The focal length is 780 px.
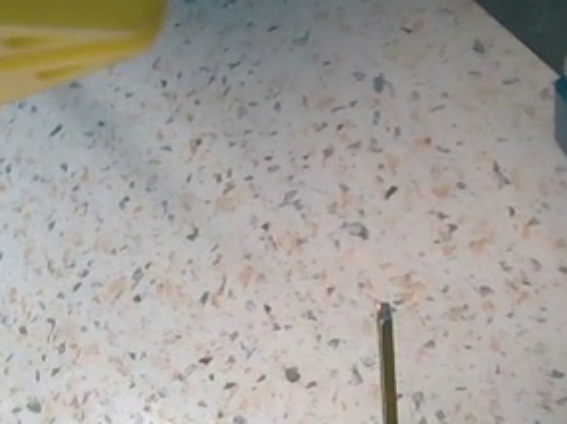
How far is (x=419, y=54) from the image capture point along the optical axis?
0.631 ft

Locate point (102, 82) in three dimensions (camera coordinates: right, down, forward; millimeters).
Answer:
(-51, -37, 231)

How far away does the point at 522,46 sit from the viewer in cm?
18.2

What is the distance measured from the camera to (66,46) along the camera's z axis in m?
0.088

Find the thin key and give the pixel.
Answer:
(387, 377)

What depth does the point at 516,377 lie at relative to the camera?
0.160 meters

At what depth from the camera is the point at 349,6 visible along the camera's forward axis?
205mm

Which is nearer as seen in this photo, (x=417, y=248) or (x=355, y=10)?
(x=417, y=248)

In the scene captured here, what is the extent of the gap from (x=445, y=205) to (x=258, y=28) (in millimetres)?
75

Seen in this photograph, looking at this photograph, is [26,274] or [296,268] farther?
[26,274]

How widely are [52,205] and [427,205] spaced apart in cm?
10.7

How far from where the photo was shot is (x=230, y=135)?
20.7 centimetres

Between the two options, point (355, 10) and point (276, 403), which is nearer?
point (276, 403)

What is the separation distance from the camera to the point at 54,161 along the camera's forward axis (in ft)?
0.751

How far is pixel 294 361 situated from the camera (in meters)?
0.181

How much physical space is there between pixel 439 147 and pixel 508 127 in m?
0.017

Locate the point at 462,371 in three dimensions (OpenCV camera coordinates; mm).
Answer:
(39, 34, 165)

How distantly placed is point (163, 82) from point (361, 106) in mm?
60
